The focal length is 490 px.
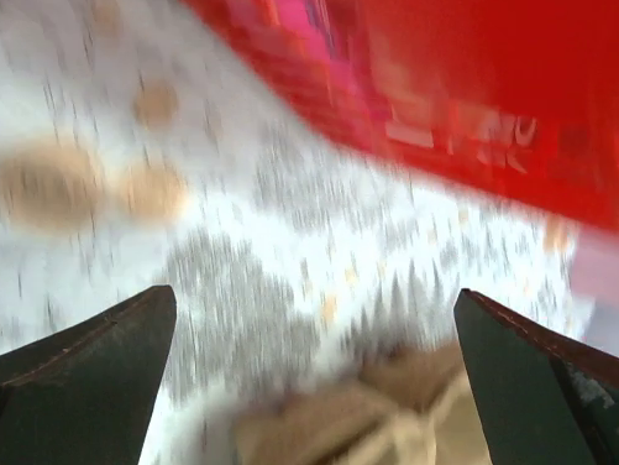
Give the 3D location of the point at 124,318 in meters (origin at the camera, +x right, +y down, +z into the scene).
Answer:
(-0.043, 0.020, 0.114)

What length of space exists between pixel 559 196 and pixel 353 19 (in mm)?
91

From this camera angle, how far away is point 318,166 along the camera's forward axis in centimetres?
28.0

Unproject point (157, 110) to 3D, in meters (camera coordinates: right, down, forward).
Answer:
(-0.066, -0.053, 0.212)

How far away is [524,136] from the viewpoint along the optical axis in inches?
5.68

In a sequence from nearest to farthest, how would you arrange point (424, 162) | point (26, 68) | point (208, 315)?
1. point (26, 68)
2. point (424, 162)
3. point (208, 315)

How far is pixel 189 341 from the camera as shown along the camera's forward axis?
24.9 centimetres

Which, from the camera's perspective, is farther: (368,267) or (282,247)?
(368,267)

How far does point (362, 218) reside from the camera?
314mm

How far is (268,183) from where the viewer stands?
25.9 centimetres

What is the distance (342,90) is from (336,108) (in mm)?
21

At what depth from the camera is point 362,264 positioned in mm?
325

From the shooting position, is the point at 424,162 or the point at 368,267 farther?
the point at 368,267

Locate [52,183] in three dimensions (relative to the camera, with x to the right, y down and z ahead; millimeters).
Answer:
(-101, -19, 191)

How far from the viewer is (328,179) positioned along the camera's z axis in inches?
11.31

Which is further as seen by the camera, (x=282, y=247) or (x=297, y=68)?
(x=282, y=247)

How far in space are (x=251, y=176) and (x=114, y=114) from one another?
0.07m

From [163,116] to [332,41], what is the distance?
9.1 cm

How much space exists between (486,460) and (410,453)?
11.2cm

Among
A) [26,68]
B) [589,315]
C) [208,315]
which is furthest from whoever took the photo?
[589,315]

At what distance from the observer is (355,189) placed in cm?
30.4

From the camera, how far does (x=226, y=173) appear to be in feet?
0.79

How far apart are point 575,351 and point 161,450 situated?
0.23m
